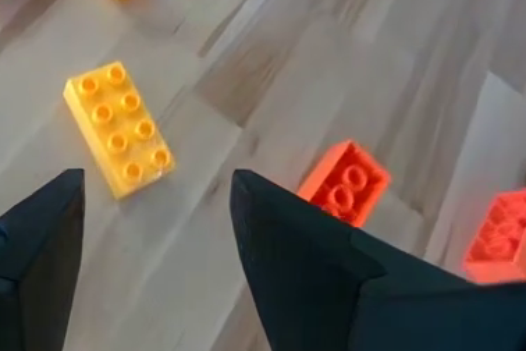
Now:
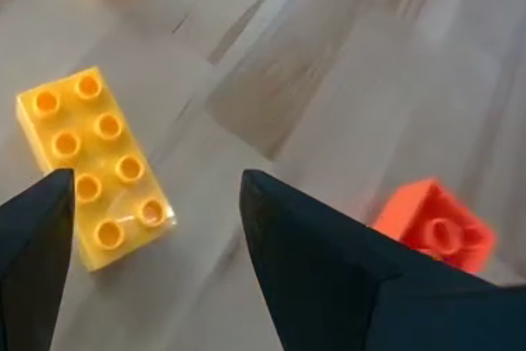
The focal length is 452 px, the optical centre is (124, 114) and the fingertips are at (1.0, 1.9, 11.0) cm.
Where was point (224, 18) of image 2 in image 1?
[209, 24]
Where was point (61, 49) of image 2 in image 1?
[92, 47]
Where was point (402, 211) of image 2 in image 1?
[331, 161]
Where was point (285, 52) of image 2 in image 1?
[255, 48]
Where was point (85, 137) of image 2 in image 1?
[115, 108]
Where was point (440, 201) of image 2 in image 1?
[355, 154]
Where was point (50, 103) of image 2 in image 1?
[91, 85]
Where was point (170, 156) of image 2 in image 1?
[171, 123]
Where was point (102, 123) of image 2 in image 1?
[126, 99]
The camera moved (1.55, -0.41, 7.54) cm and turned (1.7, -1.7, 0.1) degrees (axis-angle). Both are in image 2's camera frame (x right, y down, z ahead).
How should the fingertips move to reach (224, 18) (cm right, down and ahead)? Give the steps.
Same point in image 1: (209, 24)
Lens distortion: small
With the camera's turn undone = (209, 24) rotated by (-1.7, 1.7, -0.1) degrees = (222, 37)
Parallax in y = 37 - 18 = 19 px
Pixels from centre = 37 - 114 = -77 px
Depth = (focal length · move down - pixels from centre · move ahead) / parallax = (452 · (-0.41) - (-77) · 7.54) / 19 = (-185.32 - (-580.58)) / 19 = 395.26 / 19 = 20.8 cm
Right of the camera = (x - centre x) · depth / focal length = (224 - 124) · 20.8 / 452 = 4.6 cm
Down from the camera = (y - centre y) · depth / focal length = (18 - 114) · 20.8 / 452 = -4.4 cm
Offset = (right, down, depth) - fingertips = (4.6, -4.4, 20.8) - (1.0, 1.9, 11.0) = (3.6, -6.3, 9.8) cm
Between the fingers? no
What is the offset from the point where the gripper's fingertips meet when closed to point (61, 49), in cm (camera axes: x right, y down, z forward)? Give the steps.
Same point in image 1: (92, 47)
Lens distortion: small
With the camera's turn undone = (92, 47) rotated by (-1.7, 1.7, -0.1) degrees = (105, 61)
Parallax in x = 105 - 61 = 44 px
Pixels from centre = 105 - 124 = -19 px
Depth = (focal length · move right - pixels from centre · move ahead) / parallax = (452 · 1.55 - (-19) · 7.54) / 44 = (700.6 - (-143.26)) / 44 = 843.86 / 44 = 19.2 cm
Right of the camera = (x - centre x) · depth / focal length = (61 - 124) · 19.2 / 452 = -2.7 cm
Down from the camera = (y - centre y) · depth / focal length = (49 - 114) · 19.2 / 452 = -2.8 cm
Offset = (right, down, depth) - fingertips = (-2.7, -2.8, 19.2) - (1.0, 1.9, 11.0) = (-3.7, -4.7, 8.2) cm
Between the fingers? no
